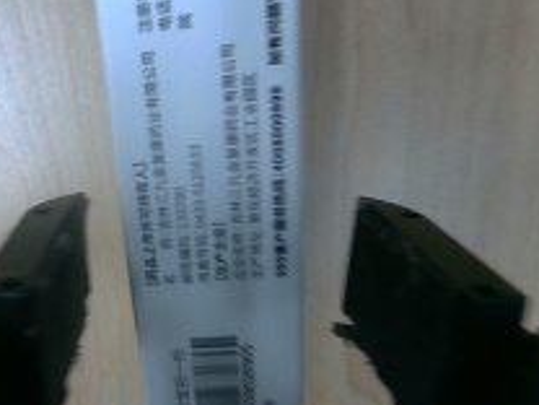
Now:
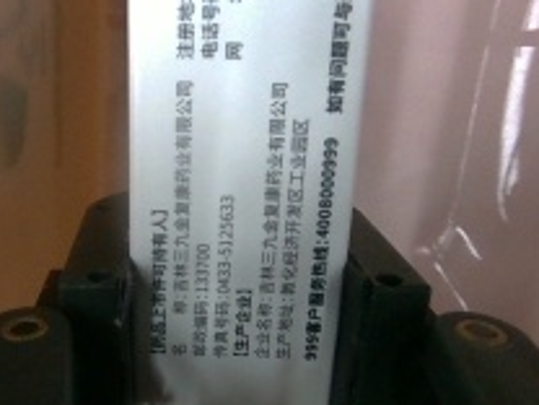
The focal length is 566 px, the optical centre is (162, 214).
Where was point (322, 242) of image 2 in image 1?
moved
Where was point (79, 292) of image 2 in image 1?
on the gripper
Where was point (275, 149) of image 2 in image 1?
moved
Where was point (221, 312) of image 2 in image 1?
moved
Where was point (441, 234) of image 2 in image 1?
out of view
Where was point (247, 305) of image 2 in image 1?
moved
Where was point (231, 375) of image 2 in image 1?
moved
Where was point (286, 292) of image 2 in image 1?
moved
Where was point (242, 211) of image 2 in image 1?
moved
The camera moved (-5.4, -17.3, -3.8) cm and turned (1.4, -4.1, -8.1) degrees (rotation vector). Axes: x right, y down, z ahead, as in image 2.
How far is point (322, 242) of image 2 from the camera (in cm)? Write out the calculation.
Match in image 1: it moved, so can't triangulate
Depth ≈ 7.8 cm
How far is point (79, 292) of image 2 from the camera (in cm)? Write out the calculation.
Match in image 1: it moves with the camera, so can't triangulate
Depth ≈ 7.6 cm
